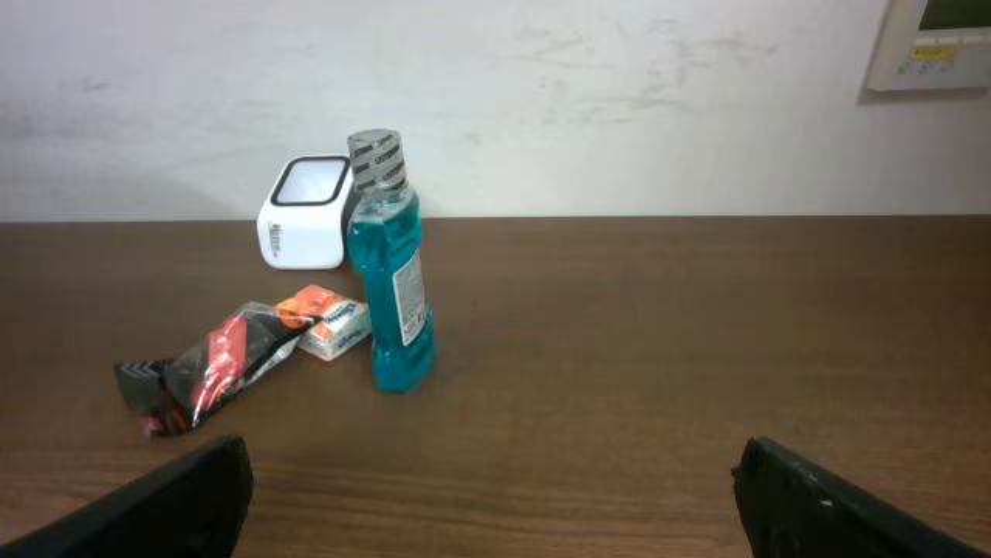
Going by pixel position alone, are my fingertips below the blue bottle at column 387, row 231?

Yes.

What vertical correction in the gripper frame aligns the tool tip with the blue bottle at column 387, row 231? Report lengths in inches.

For the arm to point straight at the blue bottle at column 387, row 231, its up/down shift in the gripper frame is 1.1 inches down.

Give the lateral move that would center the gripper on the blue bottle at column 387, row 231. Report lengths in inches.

The left/right displacement of the blue bottle at column 387, row 231 relative to the tool tip is 2.5 inches to the left.

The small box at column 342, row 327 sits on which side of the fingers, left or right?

With respect to the fingers, the small box at column 342, row 327 is located on the left.

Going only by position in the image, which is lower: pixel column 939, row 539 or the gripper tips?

In the image, pixel column 939, row 539 appears lower than the gripper tips.

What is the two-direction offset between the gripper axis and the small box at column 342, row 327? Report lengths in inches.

The sideways and vertical offset from the gripper's axis to the small box at column 342, row 327 is 4.6 inches to the left and 5.0 inches down.

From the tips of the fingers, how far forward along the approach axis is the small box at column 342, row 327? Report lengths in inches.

Moving straight along its axis, the tool tip reaches the level of the small box at column 342, row 327 after 10.5 inches.

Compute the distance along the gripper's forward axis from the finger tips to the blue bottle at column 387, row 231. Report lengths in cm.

Depth-wise, along the approach, the blue bottle at column 387, row 231 lies in front of the fingers by 21.0 centimetres.

